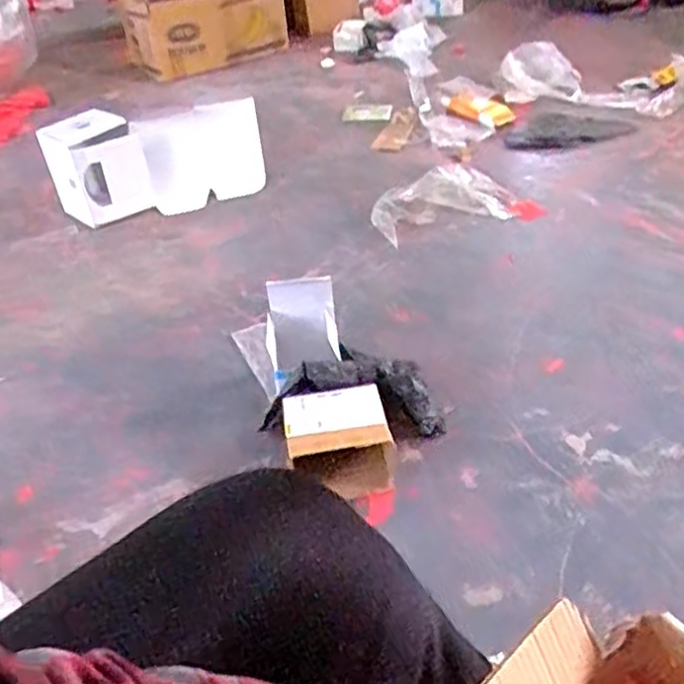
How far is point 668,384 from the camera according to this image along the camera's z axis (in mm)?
1017

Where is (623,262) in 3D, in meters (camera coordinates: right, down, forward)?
(0.489, -0.138, 1.228)

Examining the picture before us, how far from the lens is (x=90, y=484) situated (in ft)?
3.202

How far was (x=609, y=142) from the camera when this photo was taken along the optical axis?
5.430 ft

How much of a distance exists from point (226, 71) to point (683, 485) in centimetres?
176.2

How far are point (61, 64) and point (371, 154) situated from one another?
1.115 m

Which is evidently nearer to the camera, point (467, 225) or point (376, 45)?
point (467, 225)

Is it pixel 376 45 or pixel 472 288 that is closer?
pixel 472 288

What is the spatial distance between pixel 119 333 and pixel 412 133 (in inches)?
33.85

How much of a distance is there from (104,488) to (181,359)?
277 mm

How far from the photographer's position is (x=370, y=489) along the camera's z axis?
3.055ft

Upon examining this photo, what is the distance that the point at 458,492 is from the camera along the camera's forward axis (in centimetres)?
91.0

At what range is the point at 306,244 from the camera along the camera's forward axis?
50.52 inches

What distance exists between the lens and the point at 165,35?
1889mm

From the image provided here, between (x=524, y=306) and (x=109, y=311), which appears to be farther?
(x=109, y=311)

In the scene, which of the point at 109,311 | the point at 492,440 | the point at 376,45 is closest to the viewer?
the point at 492,440

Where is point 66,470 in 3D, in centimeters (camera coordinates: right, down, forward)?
(-40.2, 18.8, 103.2)

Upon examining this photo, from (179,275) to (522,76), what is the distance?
1.071 metres

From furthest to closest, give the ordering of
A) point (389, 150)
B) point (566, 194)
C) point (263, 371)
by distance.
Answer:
point (389, 150), point (566, 194), point (263, 371)

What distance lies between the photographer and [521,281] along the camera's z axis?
1212mm

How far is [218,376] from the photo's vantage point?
1.133m

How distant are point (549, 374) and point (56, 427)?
762 mm

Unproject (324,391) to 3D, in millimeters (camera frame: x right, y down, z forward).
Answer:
(-24, 69, 978)
